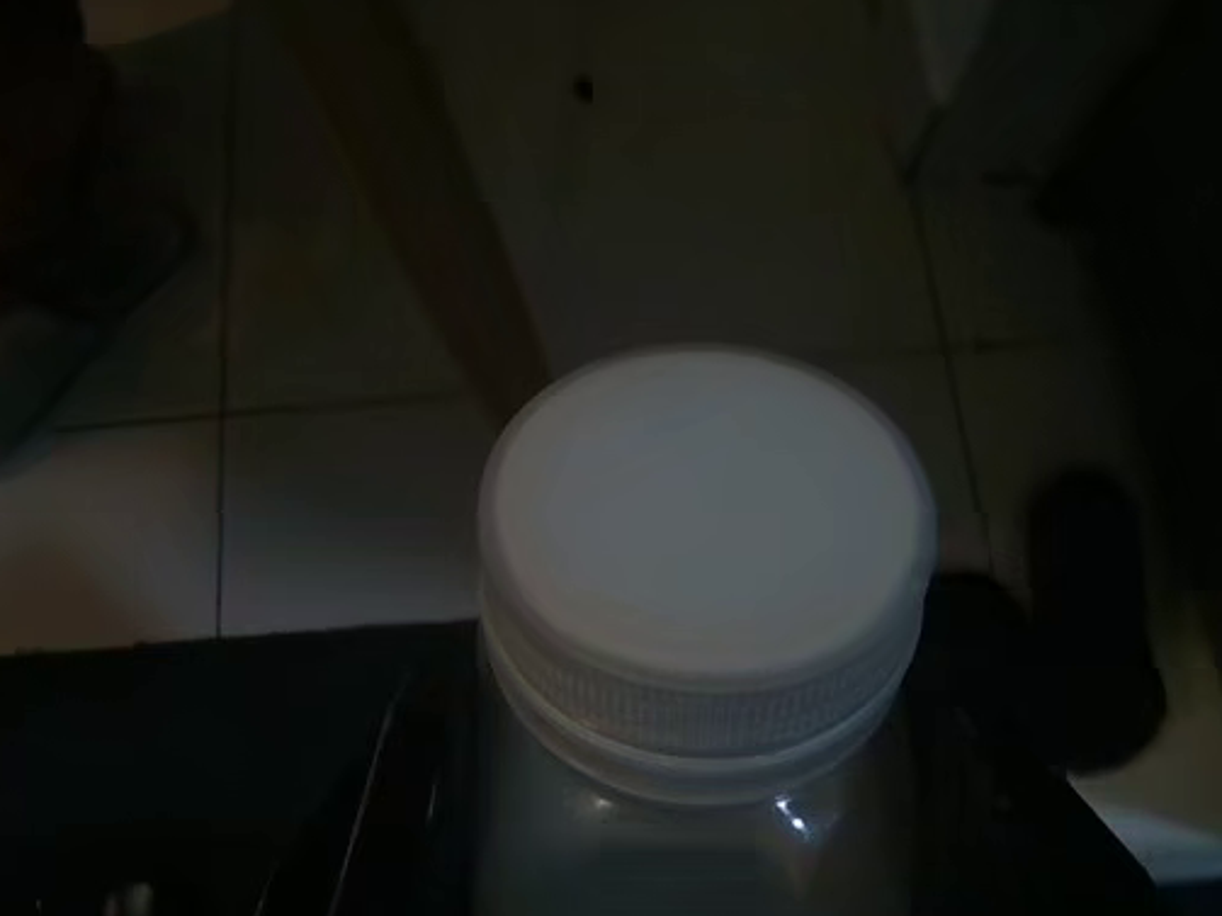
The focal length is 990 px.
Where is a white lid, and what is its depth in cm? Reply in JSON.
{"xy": [710, 521], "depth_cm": 7.2}
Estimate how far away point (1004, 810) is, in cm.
7.4
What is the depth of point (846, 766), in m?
0.078
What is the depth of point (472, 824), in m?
0.081
